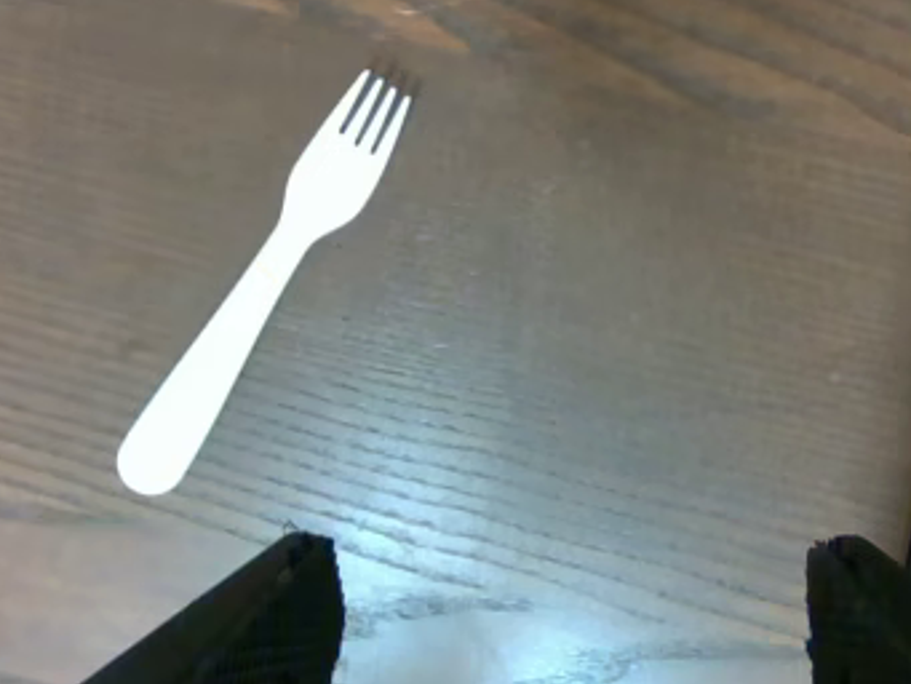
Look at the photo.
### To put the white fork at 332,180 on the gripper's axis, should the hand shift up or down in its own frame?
down

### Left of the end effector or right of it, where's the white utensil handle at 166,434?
left

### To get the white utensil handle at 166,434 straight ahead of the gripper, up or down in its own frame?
down

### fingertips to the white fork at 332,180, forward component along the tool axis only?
20.4 centimeters

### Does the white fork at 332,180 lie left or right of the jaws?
left

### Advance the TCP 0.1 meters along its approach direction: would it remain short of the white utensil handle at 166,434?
yes

